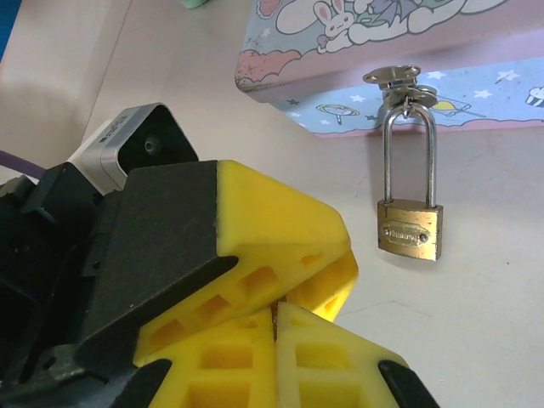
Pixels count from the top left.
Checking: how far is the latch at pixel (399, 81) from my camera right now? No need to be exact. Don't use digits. Five inches
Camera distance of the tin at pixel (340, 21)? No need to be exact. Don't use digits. Six inches
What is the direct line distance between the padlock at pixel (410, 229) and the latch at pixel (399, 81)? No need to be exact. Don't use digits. Three inches
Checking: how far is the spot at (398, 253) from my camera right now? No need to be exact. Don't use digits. Seven inches
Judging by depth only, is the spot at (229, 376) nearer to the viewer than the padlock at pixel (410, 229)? Yes
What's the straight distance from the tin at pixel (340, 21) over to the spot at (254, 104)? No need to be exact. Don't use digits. Six inches
